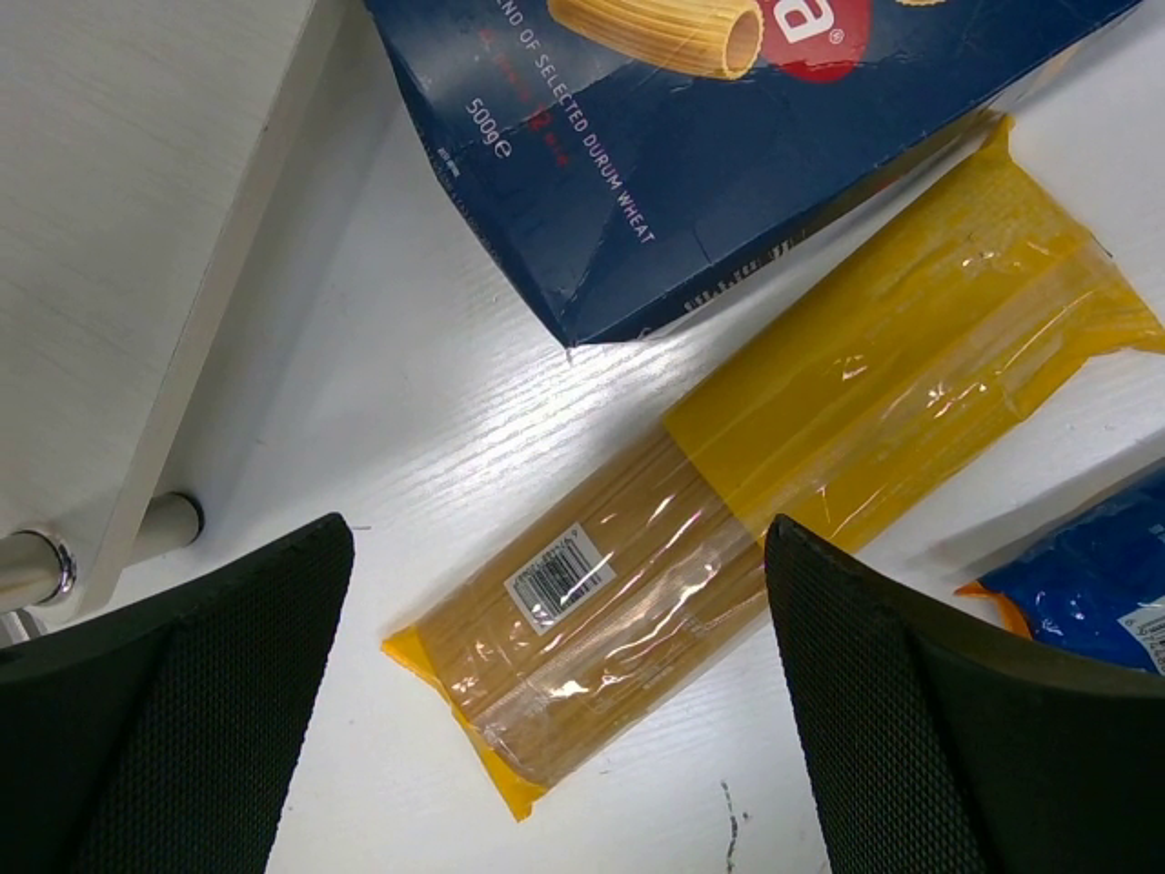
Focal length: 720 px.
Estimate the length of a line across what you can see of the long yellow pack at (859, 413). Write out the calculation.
Real size ≈ 26.8 cm
Endpoints: (462, 724), (1089, 235)
Apparent size = √((1089 - 462)² + (724 - 235)²) = 795 px
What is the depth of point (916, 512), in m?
0.26
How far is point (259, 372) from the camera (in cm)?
30.1
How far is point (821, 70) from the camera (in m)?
0.18
